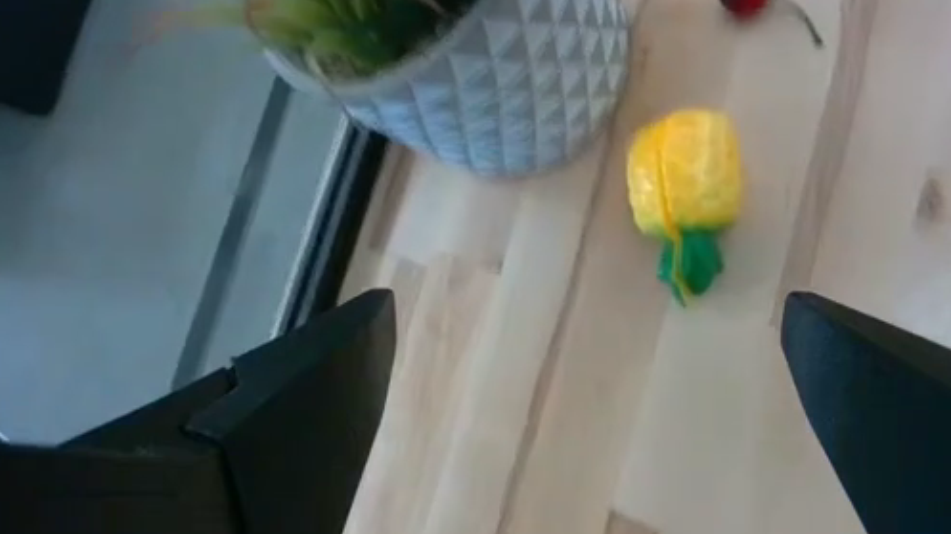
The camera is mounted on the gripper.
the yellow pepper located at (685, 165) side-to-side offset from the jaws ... 0.050 meters right.
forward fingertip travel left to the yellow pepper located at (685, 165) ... 0.145 meters.
